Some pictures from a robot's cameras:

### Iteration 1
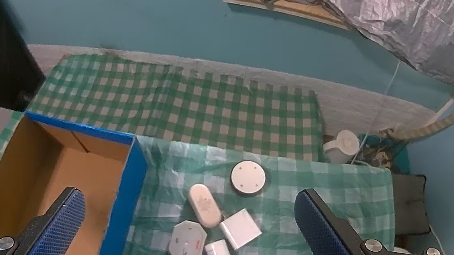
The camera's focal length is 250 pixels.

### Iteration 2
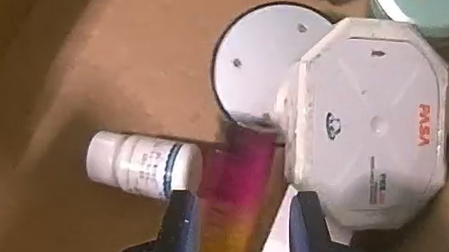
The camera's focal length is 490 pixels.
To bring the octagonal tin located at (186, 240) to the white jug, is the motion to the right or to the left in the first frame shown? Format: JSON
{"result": "right"}
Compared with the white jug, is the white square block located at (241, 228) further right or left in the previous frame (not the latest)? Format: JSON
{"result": "left"}
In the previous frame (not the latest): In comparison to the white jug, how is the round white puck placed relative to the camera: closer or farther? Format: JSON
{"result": "closer"}
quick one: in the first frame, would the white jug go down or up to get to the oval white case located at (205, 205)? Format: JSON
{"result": "down"}
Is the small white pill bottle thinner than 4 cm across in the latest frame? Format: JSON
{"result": true}
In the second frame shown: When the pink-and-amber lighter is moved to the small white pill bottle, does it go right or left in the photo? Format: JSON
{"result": "left"}
